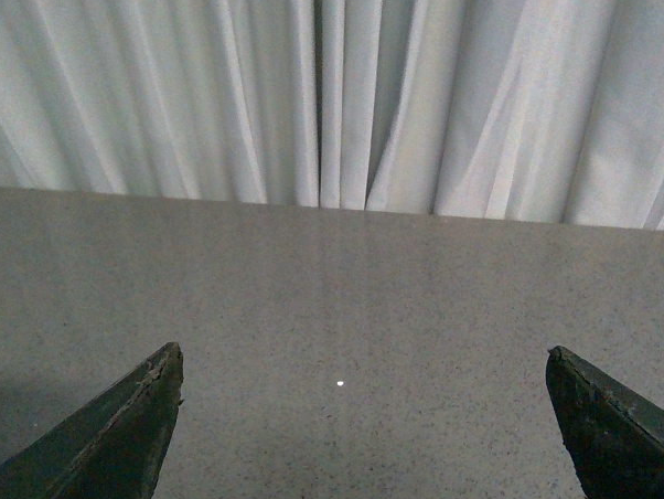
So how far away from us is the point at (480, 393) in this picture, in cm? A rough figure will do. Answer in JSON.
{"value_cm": 38}
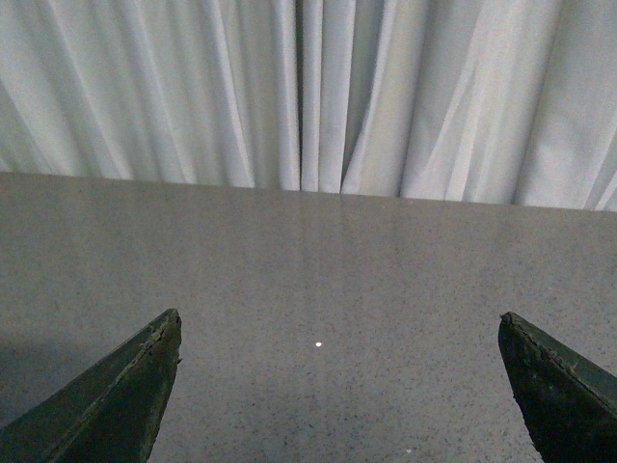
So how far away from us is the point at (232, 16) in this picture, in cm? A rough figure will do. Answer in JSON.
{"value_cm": 57}
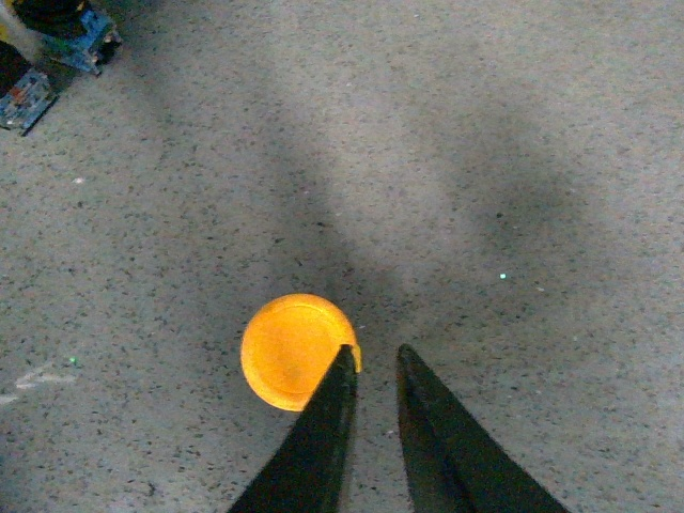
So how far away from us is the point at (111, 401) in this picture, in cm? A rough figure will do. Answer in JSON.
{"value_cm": 20}
